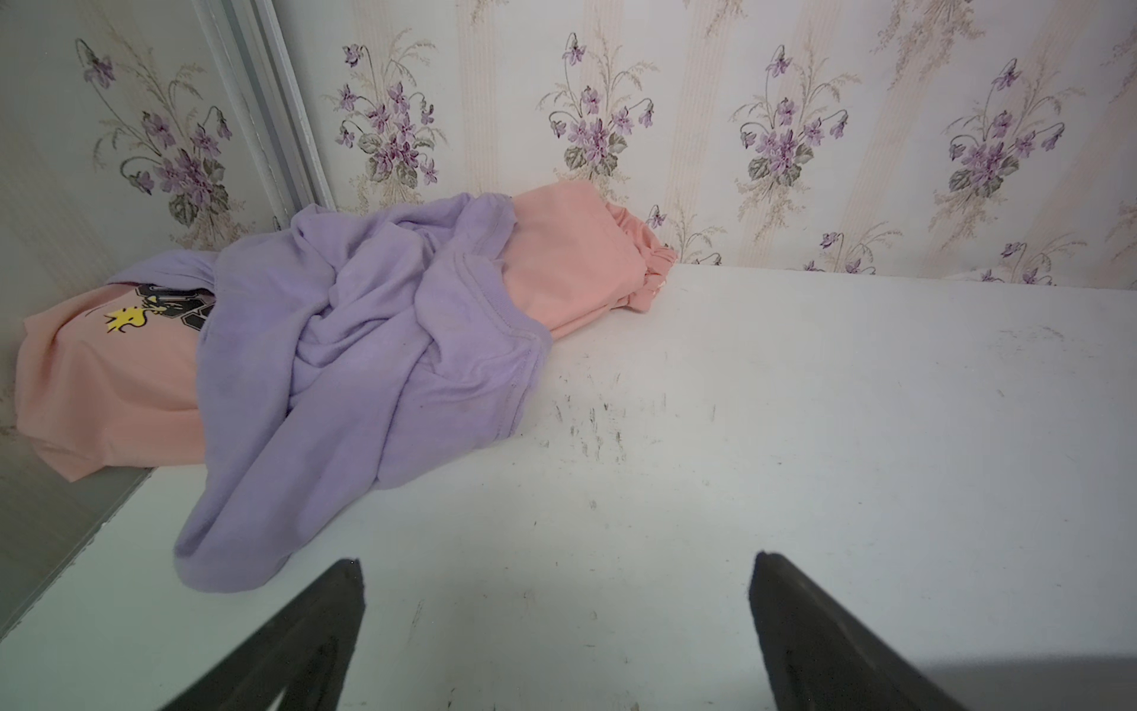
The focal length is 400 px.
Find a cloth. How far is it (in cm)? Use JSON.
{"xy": [104, 361], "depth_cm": 24.0}
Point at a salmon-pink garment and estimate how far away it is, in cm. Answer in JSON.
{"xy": [586, 258], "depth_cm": 34.0}
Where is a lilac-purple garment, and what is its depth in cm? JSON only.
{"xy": [373, 354], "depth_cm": 24.4}
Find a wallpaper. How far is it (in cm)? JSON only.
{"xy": [854, 137], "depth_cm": 44.0}
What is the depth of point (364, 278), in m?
0.273
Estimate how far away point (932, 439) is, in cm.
29.3
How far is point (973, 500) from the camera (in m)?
0.256
